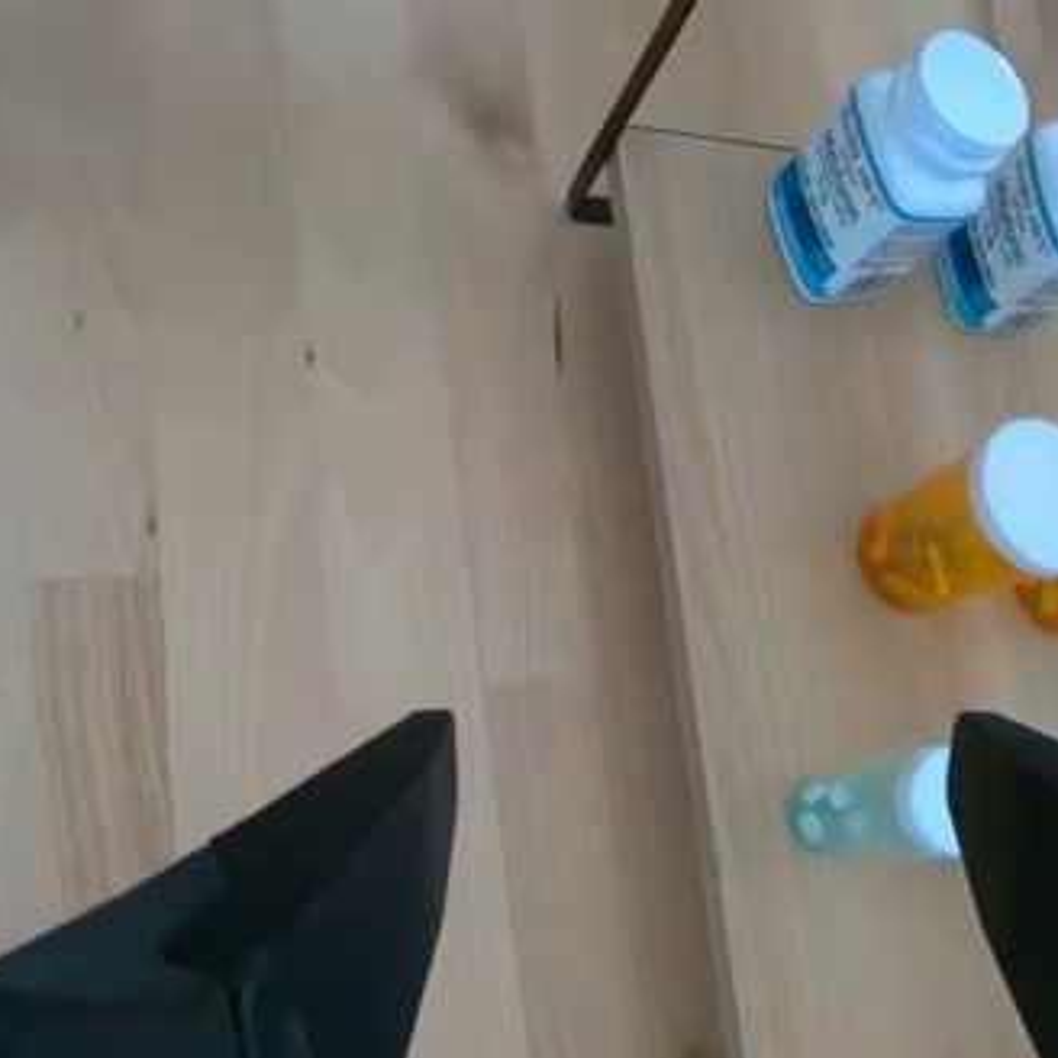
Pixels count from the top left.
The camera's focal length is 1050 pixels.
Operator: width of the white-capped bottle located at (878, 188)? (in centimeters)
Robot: About 5 centimeters across.
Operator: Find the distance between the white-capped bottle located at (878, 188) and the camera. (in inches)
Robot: Depth: 13 inches.
